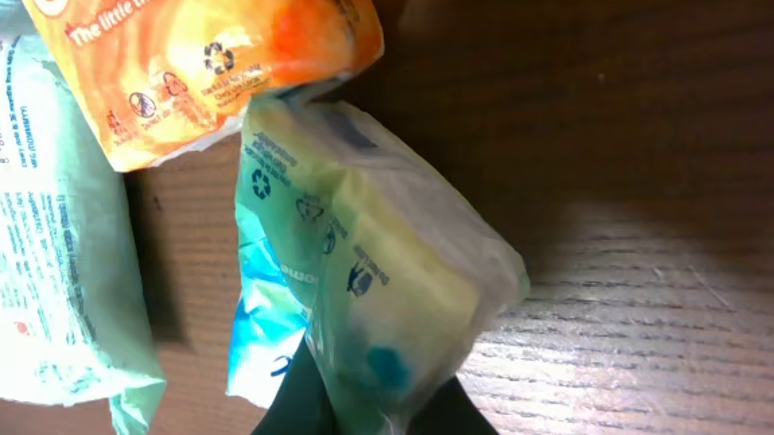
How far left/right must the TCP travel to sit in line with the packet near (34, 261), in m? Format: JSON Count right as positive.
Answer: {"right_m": -0.075}
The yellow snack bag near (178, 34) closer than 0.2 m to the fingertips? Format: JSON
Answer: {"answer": true}
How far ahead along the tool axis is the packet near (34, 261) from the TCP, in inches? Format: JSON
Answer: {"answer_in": 0.5}
